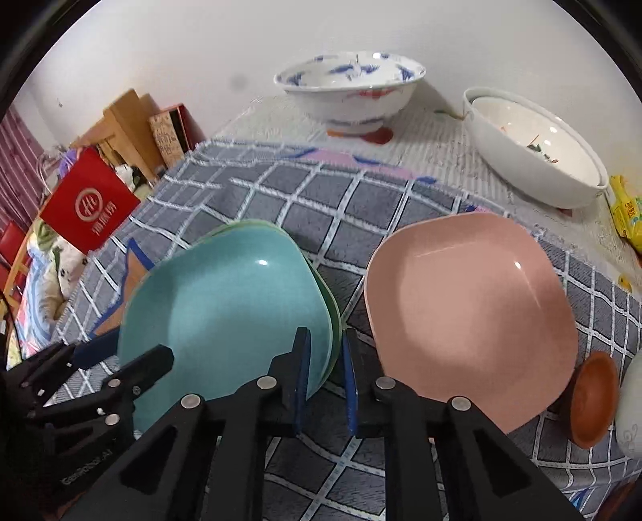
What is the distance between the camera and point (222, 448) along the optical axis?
0.05 meters

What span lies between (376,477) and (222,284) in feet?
0.53

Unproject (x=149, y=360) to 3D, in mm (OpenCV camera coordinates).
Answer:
(-102, 51, 110)

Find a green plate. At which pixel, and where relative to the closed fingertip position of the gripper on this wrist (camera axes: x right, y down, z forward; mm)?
(329,308), offset (1, -17, 8)

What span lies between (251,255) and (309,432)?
12.0 cm

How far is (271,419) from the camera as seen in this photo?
0.07 m

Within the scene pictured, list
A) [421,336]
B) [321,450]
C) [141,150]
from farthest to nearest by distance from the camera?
[141,150] → [421,336] → [321,450]

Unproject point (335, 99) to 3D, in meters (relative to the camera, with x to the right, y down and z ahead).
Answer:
(0.009, -0.166, 0.193)

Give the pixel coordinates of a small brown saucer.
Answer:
[593,396]

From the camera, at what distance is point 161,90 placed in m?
0.43

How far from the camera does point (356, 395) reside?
7.4 cm

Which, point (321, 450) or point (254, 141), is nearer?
point (321, 450)

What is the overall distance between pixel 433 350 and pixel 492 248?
90 mm

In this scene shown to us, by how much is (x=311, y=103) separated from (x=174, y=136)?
0.53 meters

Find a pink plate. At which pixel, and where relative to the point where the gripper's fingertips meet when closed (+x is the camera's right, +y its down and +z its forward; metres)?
(470, 304), offset (0.094, -0.016, 0.014)

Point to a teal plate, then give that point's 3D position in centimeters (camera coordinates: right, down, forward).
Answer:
(225, 299), at (-7.1, 1.9, 16.3)

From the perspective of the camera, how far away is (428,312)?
146mm

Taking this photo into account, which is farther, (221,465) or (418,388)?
(418,388)

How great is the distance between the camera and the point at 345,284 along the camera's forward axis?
0.17 meters

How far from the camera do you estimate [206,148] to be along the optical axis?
295 mm

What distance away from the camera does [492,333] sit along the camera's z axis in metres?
0.13
